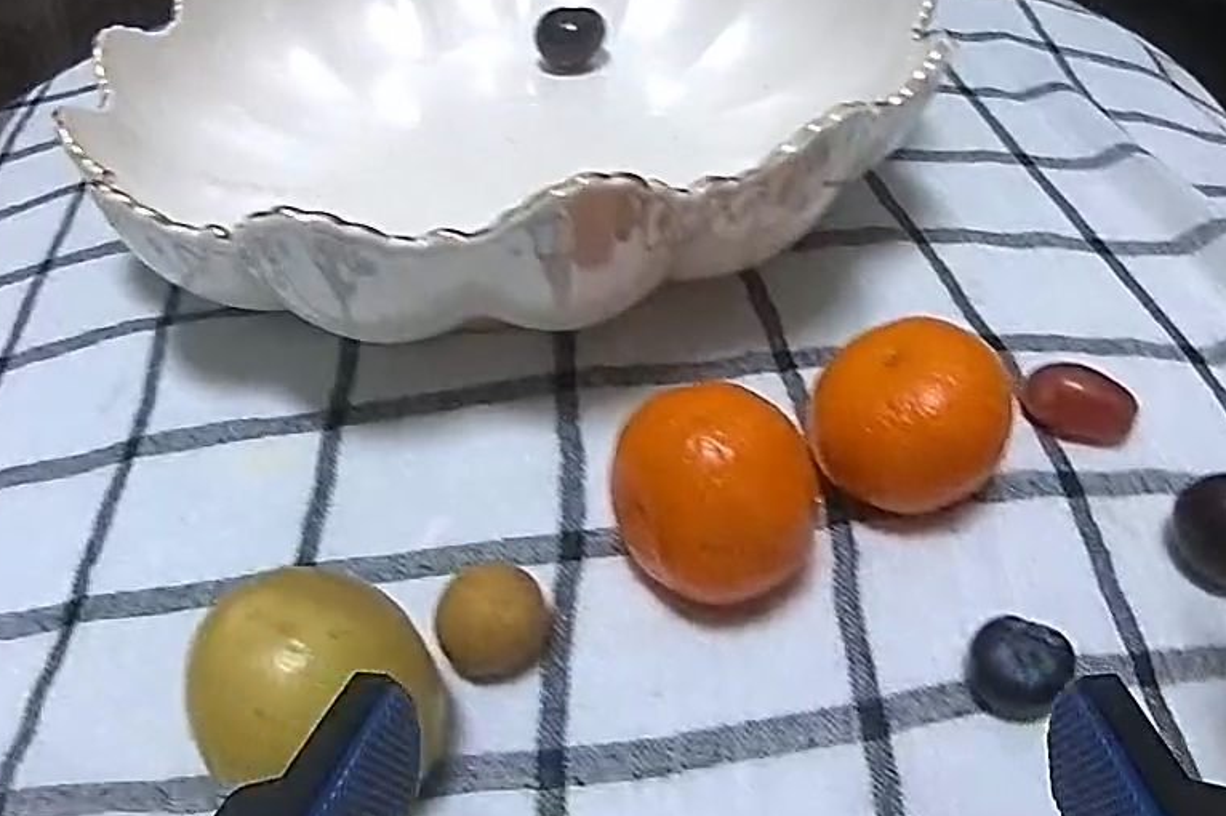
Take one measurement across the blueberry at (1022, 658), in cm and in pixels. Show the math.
Real size ≈ 2.0 cm
Opposite edges: (997, 716), (1039, 622)
Apparent size = sqrt((1039 - 997)^2 + (716 - 622)^2) = 103 px
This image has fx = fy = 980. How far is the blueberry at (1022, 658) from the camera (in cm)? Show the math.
Distance from the camera = focal length * real size / apparent size = 980 * 2.0 / 103 = 19.0 cm
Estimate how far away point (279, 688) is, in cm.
14.3
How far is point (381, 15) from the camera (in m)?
0.368
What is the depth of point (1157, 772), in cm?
9.0
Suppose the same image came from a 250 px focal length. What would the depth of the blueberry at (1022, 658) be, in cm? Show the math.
Distance from the camera = focal length * real size / apparent size = 250 * 2.0 / 103 = 4.9 cm
